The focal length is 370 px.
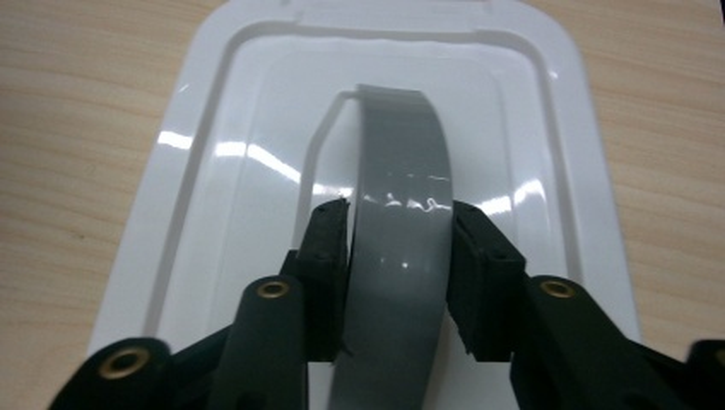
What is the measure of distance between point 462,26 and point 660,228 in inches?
4.52

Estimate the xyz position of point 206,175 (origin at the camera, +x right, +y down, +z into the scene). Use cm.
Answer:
(-6.2, -1.2, 14.8)

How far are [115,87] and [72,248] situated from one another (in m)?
0.075

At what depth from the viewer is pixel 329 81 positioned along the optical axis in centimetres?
16.0

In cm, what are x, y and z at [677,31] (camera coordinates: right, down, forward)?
(15.2, -8.4, 17.7)

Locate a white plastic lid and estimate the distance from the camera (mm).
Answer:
(257,154), 148 mm

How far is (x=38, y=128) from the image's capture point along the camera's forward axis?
6.25 inches

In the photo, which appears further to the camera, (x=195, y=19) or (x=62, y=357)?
(x=195, y=19)

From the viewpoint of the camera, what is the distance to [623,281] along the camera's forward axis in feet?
0.413

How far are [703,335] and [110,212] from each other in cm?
21.6

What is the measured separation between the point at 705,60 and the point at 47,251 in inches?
11.46

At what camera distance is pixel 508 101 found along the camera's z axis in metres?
0.154

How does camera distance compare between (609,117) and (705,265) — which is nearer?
(705,265)

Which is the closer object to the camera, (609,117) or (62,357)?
(62,357)

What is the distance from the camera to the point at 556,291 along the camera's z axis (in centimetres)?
7.1

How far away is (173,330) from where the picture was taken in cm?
12.8

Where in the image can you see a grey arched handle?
(402, 257)

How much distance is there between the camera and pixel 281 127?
0.151 metres

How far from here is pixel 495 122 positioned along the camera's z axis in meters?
0.152
